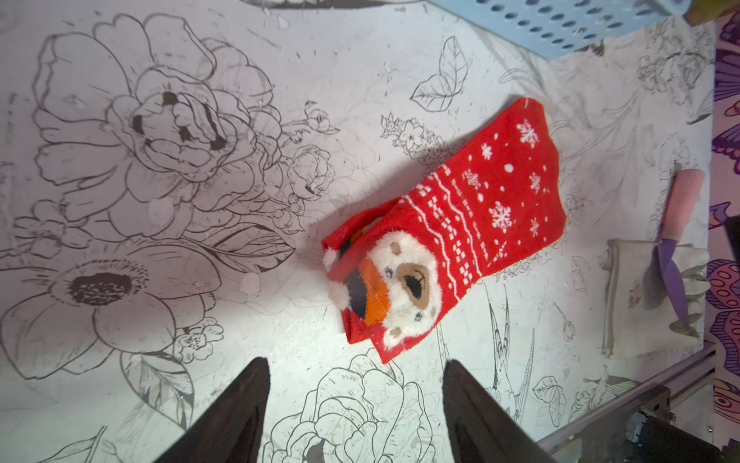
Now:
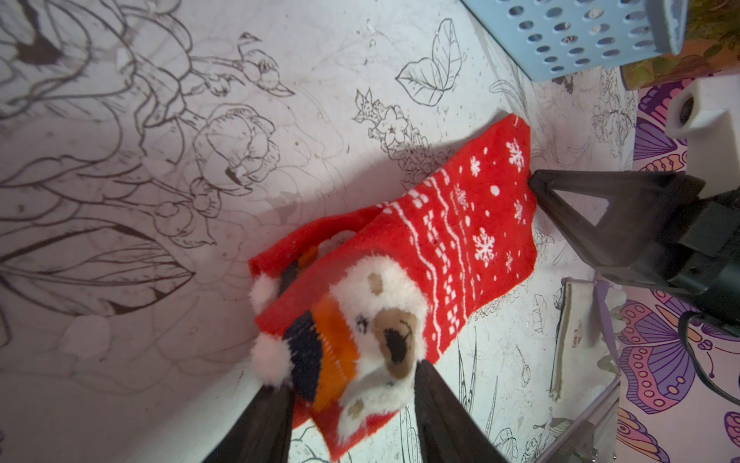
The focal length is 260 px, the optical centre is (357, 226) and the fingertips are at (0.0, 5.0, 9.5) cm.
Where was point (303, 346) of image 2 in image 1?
[355, 287]
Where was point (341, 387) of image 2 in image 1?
[381, 312]
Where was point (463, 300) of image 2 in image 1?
[474, 259]
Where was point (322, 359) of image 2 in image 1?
[367, 294]
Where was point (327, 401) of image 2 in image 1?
[374, 320]
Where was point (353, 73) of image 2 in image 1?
[377, 104]
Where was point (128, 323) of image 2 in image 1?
[267, 276]
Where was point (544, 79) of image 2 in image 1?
[560, 55]
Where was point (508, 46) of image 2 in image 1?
[513, 40]
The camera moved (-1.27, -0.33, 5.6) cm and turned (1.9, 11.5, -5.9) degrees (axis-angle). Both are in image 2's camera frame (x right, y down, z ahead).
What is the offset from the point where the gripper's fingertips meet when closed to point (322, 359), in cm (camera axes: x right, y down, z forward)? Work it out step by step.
Match in image 1: (367, 294)
Lens distortion: small
Corrected for the turn = (367, 294) rotated by (-1.9, -11.5, 5.9) degrees = (307, 302)
Shift in y = 302 − 359 = -57 px
Pixels from centre = 302 − 226 = 76 px
Depth = (focal length × move down − pixels from centre × move ahead) ÷ shift = (260 × (-0.33) − 76 × 5.6) ÷ (-57) = (-85.8 − 425.6) ÷ (-57) = -511.4 ÷ (-57) = 9.0 cm
Right of the camera ≈ -1.2 cm
Down from the camera ≈ 4.3 cm
From the fingertips = (right, down, depth) − fingertips = (-1.2, 4.3, 9.0) − (0.0, 5.0, 9.5) = (-1.2, -0.7, -0.5) cm
Would closing now pinch that exact spot? yes
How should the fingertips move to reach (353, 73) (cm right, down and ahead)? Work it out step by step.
Match in image 1: (377, 104)
Lens distortion: small
Corrected for the turn = (377, 104) rotated by (-1.9, -11.5, 5.9) degrees = (337, 114)
Shift in y = 114 − 73 = 41 px
Pixels from centre = 114 − 226 = -112 px
Depth = (focal length × move down − pixels from centre × move ahead) ÷ shift = (260 × (-0.33) − (-112) × 5.6) ÷ 41 = (-85.8 − (-627.2)) ÷ 41 = 541.4 ÷ 41 = 13.2 cm
Right of the camera ≈ -0.2 cm
Down from the camera ≈ -7.3 cm
From the fingertips = (right, down, depth) − fingertips = (-0.2, -7.3, 13.2) − (0.0, 5.0, 9.5) = (-0.2, -12.3, 3.7) cm
Would closing now pinch that exact spot? no
